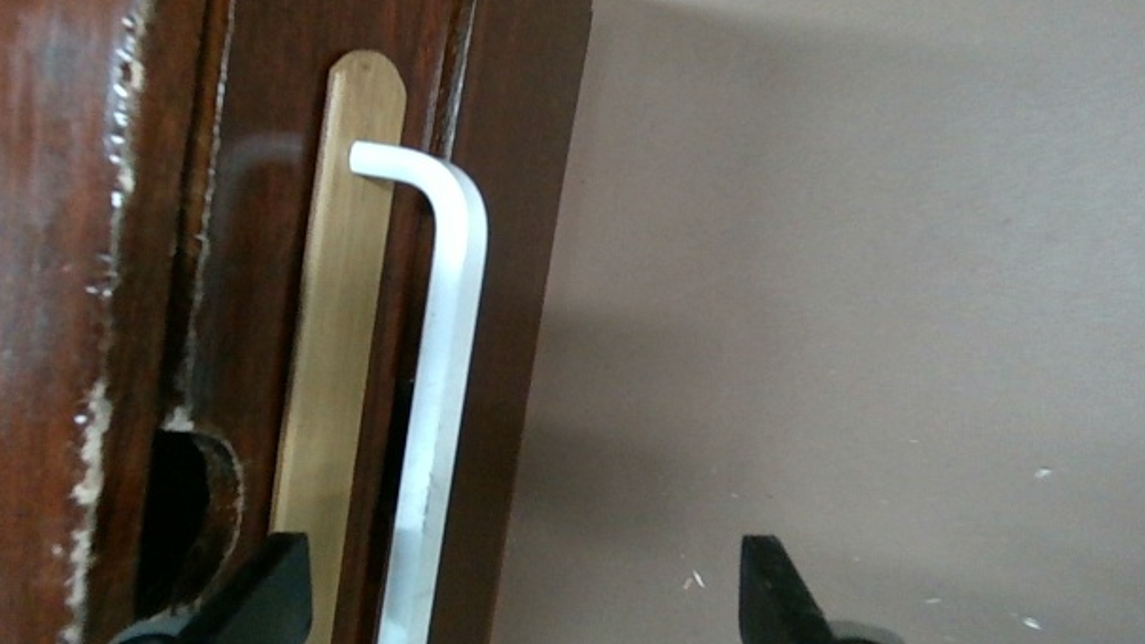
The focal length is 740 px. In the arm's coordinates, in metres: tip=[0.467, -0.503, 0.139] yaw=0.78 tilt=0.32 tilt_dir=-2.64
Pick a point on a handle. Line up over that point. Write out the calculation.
Handle: at (458, 259)
Spot straight below the gripper: (654, 444)
Gap right in the picture ≈ -0.015 m
Gap up in the picture ≈ 0.071 m
Picture right, in the arm's axes = (cos(yaw), sin(yaw)) = (cos(0.78), sin(0.78)) = (0.711, 0.703)
Picture up, in the arm's axes = (-sin(yaw), cos(yaw)) = (-0.703, 0.711)
Move = gap right × picture right + gap up × picture up = -0.015 × (0.711, 0.703) + 0.071 × (-0.703, 0.711) = (-0.061, 0.040) m
New position = tip + move = (0.467, -0.503) + (-0.061, 0.040) = (0.406, -0.463) m
Length of the move = √((-0.061)² + 0.040²) = 0.073 m
Already lined up (within 0.02 m)? 0.073 ≥ 0.02, so no
